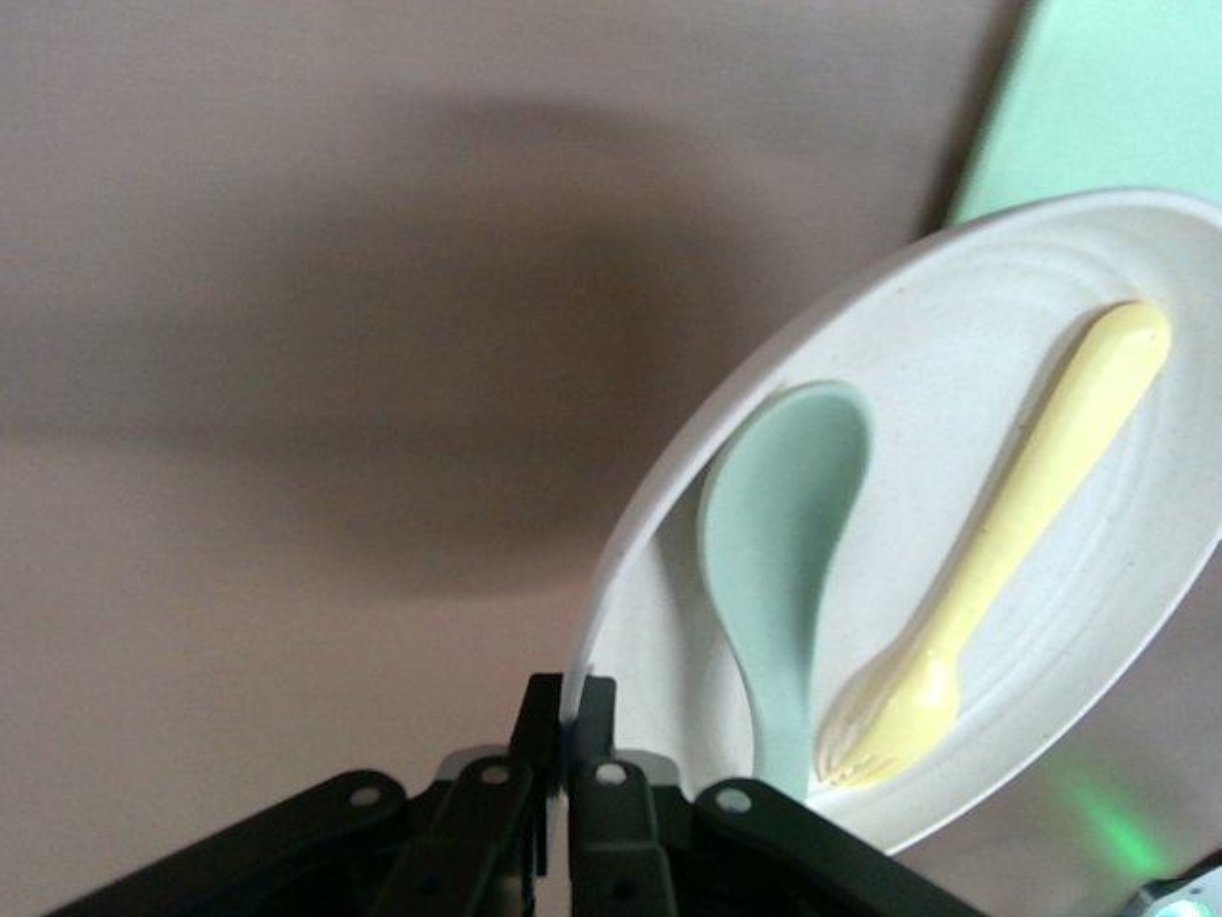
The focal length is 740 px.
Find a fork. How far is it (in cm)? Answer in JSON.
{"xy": [898, 707], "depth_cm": 19.3}
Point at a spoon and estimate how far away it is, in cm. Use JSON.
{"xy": [783, 482], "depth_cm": 14.2}
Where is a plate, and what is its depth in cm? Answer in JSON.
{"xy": [957, 329], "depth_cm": 14.6}
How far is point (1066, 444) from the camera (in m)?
0.167
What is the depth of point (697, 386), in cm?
30.8
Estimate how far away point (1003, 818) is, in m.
0.568
